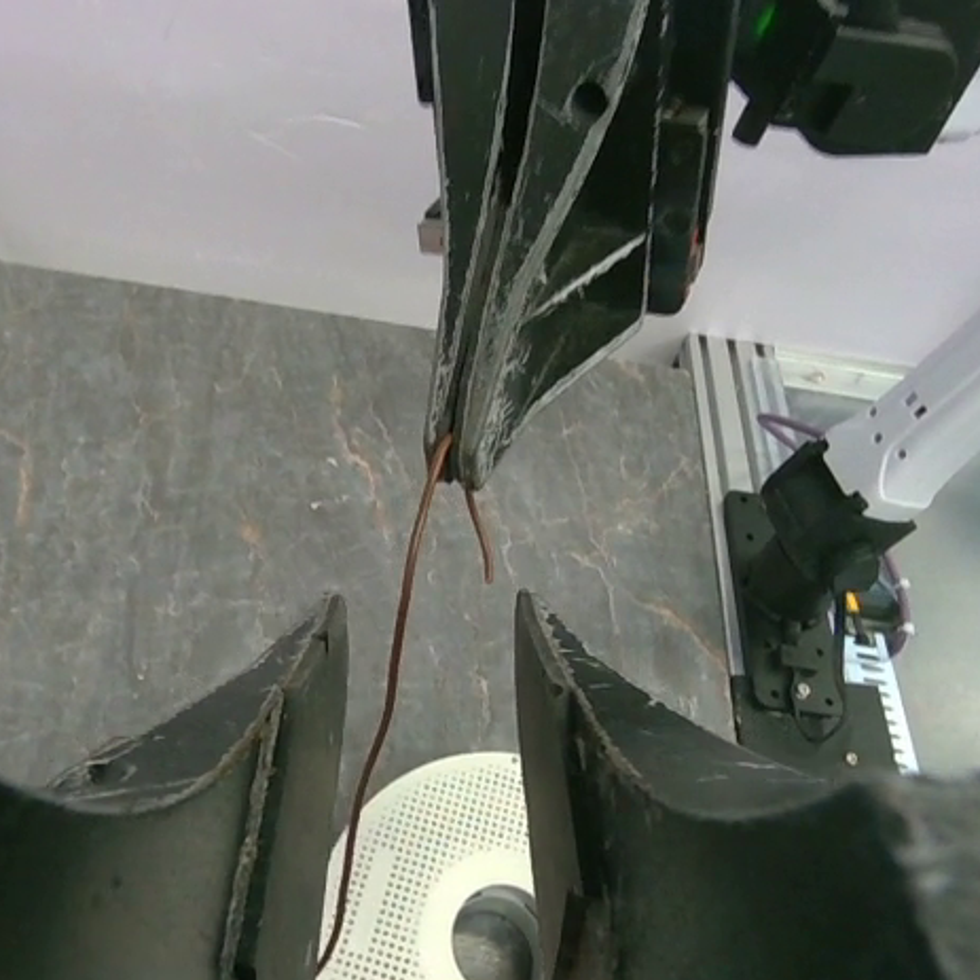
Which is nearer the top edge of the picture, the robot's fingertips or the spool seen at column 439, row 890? the robot's fingertips
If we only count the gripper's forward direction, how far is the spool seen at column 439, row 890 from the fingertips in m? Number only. 0.046
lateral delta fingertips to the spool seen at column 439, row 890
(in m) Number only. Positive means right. +0.002
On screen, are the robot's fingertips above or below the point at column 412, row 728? above
